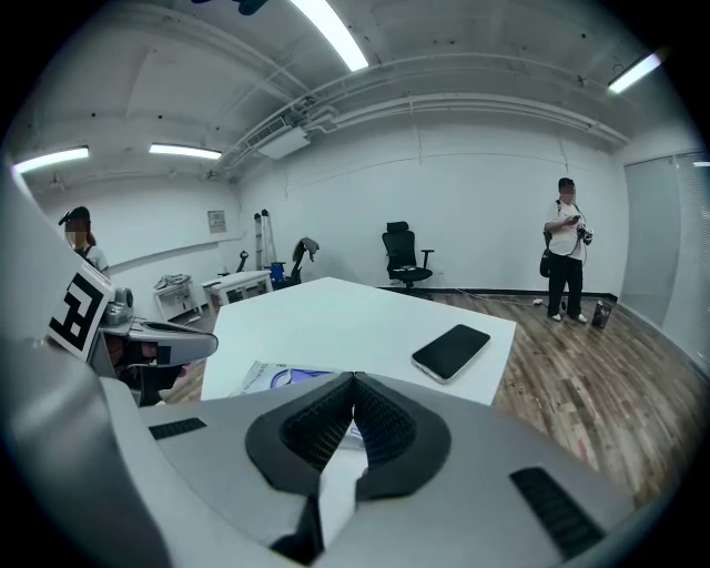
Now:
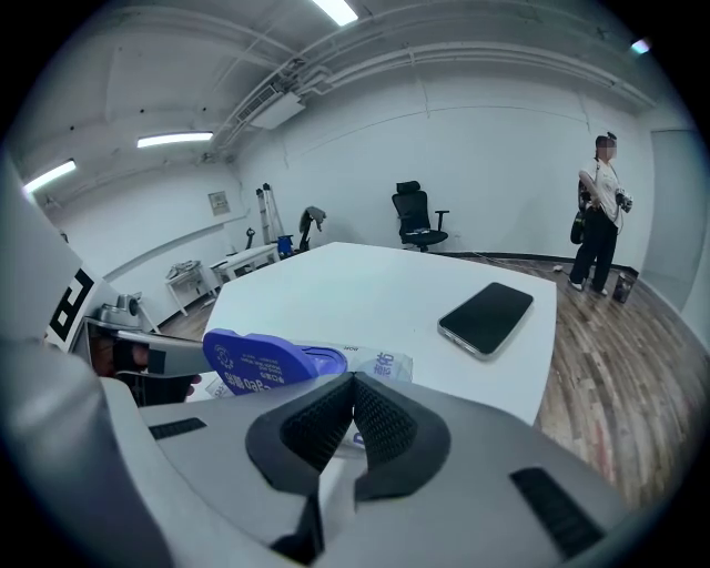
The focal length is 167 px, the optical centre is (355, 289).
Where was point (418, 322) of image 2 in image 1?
[396, 354]
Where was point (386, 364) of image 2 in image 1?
hidden
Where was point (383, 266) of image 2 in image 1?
[370, 305]
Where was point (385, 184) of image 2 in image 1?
[376, 223]
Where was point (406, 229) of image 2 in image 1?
[393, 265]
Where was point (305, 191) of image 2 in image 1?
[302, 222]
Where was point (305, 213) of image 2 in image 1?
[300, 243]
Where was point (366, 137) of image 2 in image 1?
[363, 177]
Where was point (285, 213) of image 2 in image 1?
[280, 241]
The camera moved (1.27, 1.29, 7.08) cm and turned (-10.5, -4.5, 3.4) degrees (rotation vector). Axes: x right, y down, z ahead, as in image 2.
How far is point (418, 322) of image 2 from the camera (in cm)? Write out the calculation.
In image 1: (396, 354)
Lens distortion: small
Without the rotation = (396, 354) rotated by (10.5, 4.5, -3.4) degrees = (411, 319)
Disparity in x = 411 - 418 = -7 px, too small to triangulate
Depth by eye ≈ 22.5 cm
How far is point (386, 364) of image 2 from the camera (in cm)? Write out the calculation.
In image 1: hidden, so can't triangulate
Depth by eye ≈ 15.3 cm
